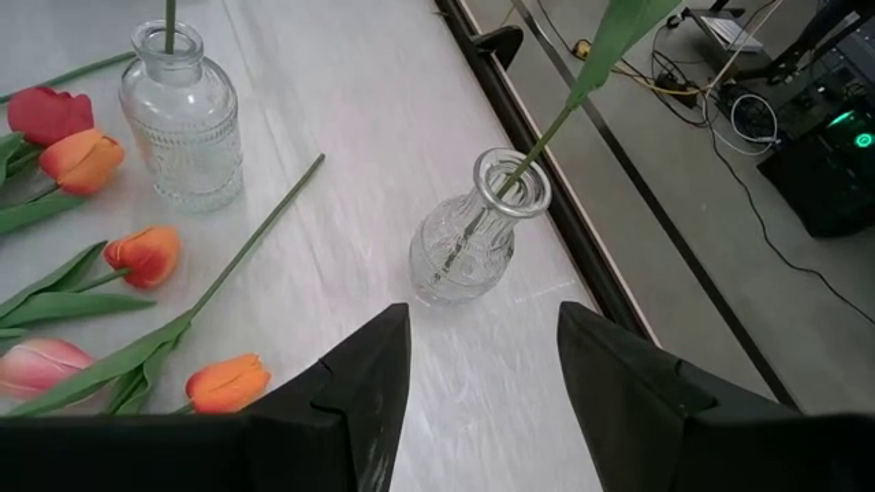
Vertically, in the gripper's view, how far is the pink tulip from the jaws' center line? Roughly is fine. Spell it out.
down: eight centimetres

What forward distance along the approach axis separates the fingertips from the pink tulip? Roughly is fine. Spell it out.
ten centimetres

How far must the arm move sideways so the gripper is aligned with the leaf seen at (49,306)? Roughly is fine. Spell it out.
left: twenty-four centimetres

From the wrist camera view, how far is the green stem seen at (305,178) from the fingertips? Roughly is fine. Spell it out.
thirty centimetres

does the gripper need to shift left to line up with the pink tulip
yes

